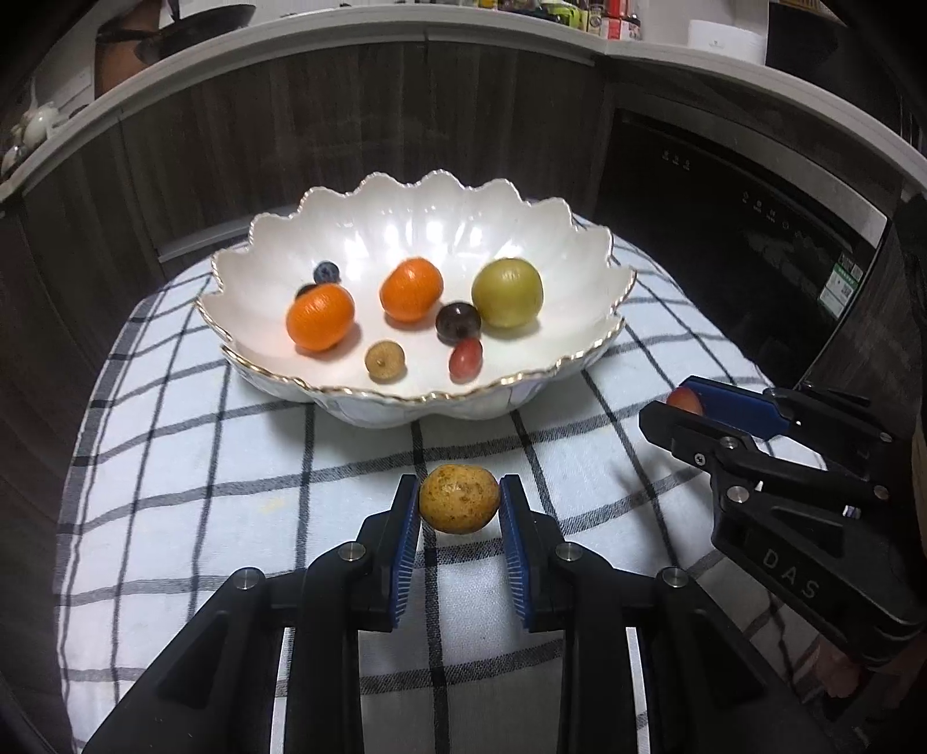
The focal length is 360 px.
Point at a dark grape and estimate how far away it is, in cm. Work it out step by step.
Position in the image: (457, 321)
Endpoints: (436, 330), (479, 314)
Size in the image = √((479 - 436)² + (330 - 314)²) = 46 px
True size ≈ 2.9 cm
Distance from the camera = focal length × true size / size in the image = 360 × 2.9 / 46 = 22.7 cm
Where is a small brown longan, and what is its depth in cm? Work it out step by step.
Position in the image: (384, 360)
Endpoints: (379, 341), (392, 382)
Size in the image = √((392 - 379)² + (382 - 341)²) = 43 px
True size ≈ 2.5 cm
Distance from the camera = focal length × true size / size in the image = 360 × 2.5 / 43 = 20.9 cm
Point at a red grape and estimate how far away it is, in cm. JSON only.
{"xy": [464, 358], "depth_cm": 20.4}
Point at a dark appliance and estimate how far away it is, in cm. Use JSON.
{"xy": [723, 231], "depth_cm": 41.8}
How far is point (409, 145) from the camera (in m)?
0.549
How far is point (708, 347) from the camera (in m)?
0.245
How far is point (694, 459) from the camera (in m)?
0.111
